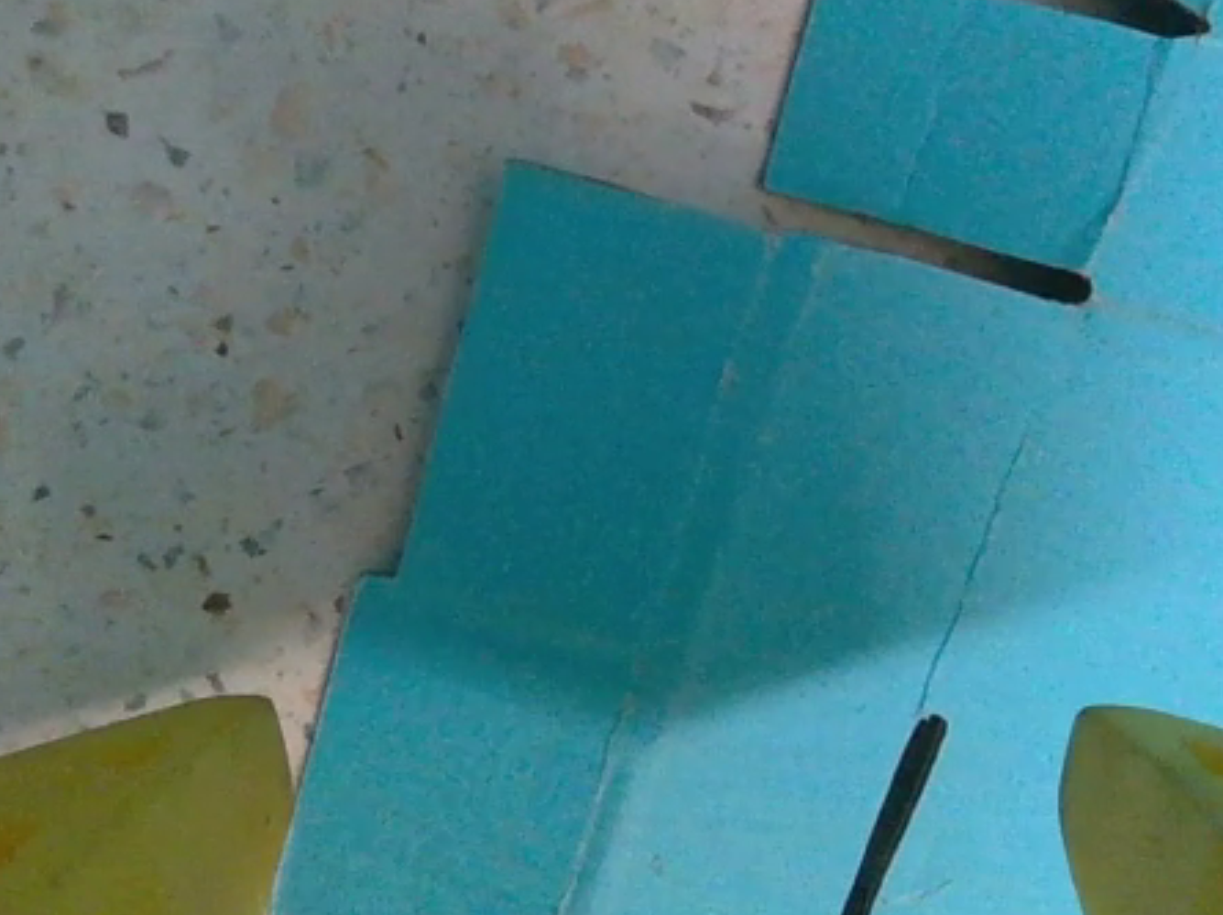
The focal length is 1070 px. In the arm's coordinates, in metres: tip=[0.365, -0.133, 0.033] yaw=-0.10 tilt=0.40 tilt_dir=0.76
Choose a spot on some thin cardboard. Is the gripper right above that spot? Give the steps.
Thin cardboard: at (770, 498)
Going straight down, the gripper lands at: (643, 702)
Offset right in the image ≈ 0.012 m
Offset up in the image ≈ 0.020 m
Image right, in the arm's axes = (cos(yaw), sin(yaw)) = (cos(-0.10), sin(-0.10)) = (0.995, -0.100)
Image up, in the arm's axes = (-sin(yaw), cos(yaw)) = (0.100, 0.995)
Move = offset right × image right + offset up × image up = 0.012 × (0.995, -0.100) + 0.020 × (0.100, 0.995) = (0.014, 0.019) m
Target = tip + move = (0.365, -0.133) + (0.014, 0.019) = (0.379, -0.114) m
Distance to move = √(0.014² + 0.019²) = 0.024 m
Lined up (within 0.02 m)? 0.024 ≥ 0.02, so no
